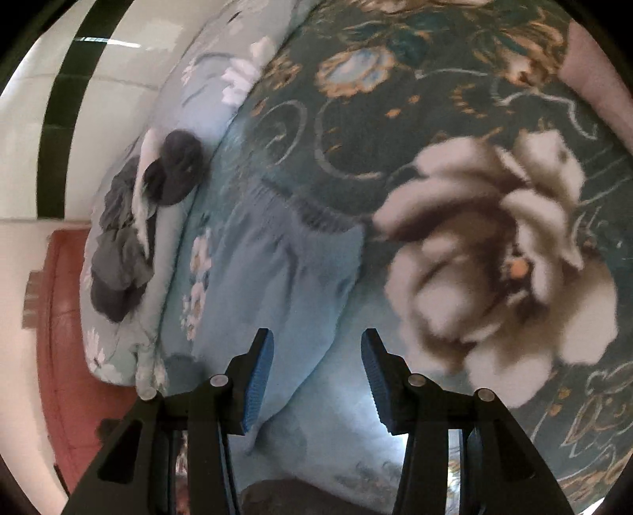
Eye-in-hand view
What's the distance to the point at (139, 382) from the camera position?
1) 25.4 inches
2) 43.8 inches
1)
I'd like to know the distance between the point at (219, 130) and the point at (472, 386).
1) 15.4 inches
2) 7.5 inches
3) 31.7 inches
1)
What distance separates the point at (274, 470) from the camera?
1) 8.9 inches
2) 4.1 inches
1)
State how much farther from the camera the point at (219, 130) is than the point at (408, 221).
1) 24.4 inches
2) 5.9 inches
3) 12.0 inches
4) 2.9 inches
2)
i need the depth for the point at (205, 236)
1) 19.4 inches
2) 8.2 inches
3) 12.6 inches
3)
